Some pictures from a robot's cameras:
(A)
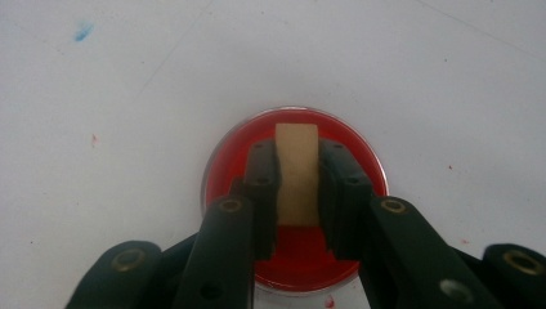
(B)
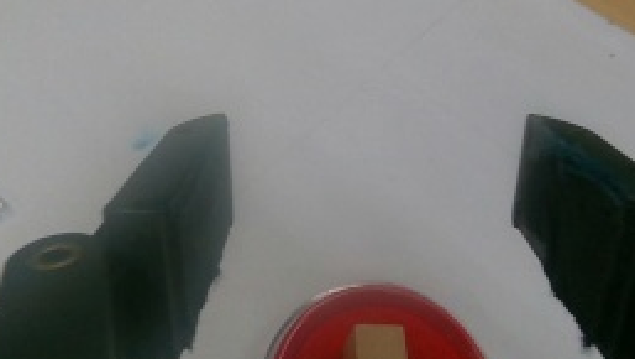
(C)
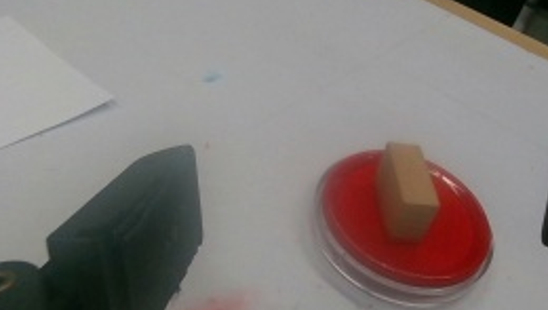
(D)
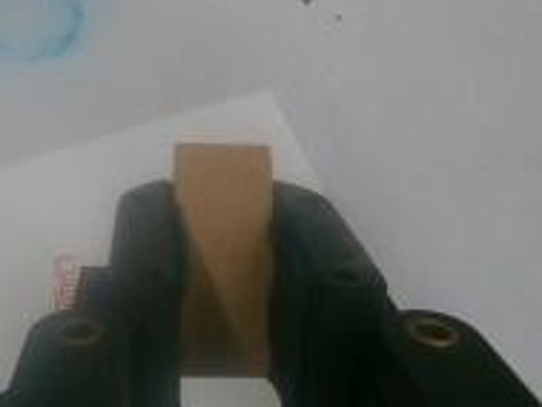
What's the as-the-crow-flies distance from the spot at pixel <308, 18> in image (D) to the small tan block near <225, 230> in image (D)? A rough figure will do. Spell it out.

Six inches.

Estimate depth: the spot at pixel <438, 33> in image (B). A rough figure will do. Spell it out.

Twelve inches.

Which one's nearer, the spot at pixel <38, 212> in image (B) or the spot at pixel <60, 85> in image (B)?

The spot at pixel <38, 212> in image (B).

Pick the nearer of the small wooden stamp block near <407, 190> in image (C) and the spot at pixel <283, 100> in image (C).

The small wooden stamp block near <407, 190> in image (C).

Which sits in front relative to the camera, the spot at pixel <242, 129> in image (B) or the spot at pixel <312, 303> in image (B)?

The spot at pixel <312, 303> in image (B).

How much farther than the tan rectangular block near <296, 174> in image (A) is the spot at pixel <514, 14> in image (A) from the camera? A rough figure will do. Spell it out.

Three inches.

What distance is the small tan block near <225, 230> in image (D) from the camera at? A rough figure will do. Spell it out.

Four inches.

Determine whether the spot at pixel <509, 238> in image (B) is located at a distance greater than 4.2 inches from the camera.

Yes.

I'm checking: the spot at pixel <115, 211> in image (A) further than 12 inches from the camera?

No.

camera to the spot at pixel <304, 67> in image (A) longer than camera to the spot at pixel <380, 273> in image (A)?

Yes.

